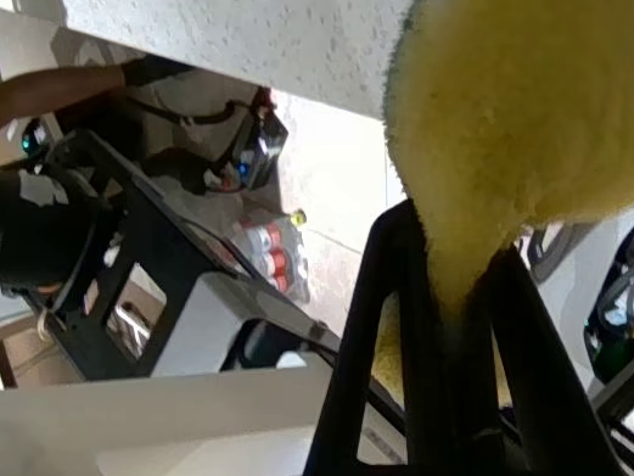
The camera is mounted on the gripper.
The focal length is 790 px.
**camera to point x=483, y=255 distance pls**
Depth: 103mm.

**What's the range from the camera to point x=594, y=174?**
Looks like 108mm.

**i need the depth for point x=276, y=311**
506mm, roughly.

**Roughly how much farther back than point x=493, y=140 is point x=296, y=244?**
Roughly 1782mm.

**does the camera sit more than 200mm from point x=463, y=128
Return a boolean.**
false

